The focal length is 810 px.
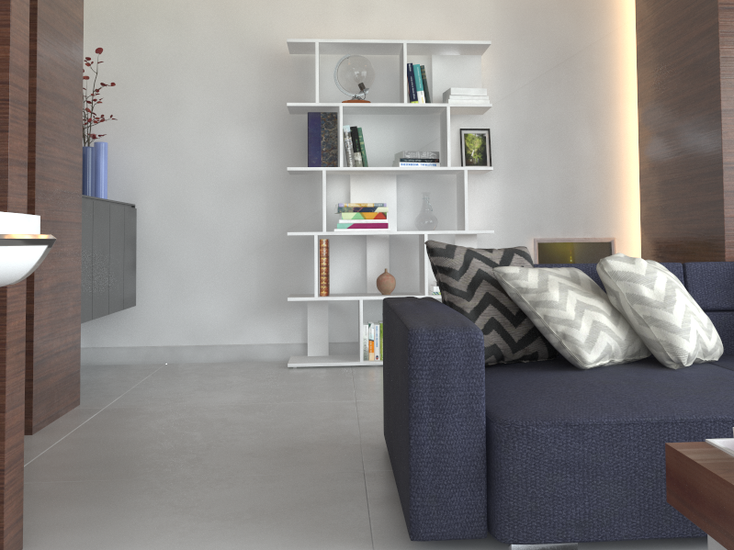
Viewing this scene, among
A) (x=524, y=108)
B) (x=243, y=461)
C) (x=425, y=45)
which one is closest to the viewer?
(x=243, y=461)

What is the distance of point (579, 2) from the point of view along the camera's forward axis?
479 centimetres

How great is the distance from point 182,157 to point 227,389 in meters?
1.54

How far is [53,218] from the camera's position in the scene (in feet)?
10.6

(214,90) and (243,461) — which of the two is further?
(214,90)

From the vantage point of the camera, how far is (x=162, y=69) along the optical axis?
472 centimetres

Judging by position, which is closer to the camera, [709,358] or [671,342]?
[671,342]

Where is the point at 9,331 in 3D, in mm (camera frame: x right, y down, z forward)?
(-782, 122, 1835)

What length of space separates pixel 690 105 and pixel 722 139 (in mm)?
388

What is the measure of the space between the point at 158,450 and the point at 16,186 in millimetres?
1244

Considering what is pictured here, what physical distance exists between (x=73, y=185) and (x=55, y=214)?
0.26 metres

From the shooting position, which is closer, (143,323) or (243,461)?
(243,461)

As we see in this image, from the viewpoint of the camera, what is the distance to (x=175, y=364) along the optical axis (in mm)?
4722

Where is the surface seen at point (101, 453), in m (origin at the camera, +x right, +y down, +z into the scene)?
(-0.87, 0.58, 2.79)

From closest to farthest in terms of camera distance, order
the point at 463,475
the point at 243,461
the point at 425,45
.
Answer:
the point at 463,475
the point at 243,461
the point at 425,45

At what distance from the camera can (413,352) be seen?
5.96 feet

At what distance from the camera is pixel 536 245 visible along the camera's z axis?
190 inches

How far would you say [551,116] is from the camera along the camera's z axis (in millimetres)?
4814

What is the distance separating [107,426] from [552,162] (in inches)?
116

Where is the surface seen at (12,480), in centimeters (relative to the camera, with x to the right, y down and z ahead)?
(-78, 45, 187)

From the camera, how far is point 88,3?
4.68 metres

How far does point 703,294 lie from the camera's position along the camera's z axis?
2.71 m

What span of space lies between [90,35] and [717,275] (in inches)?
146
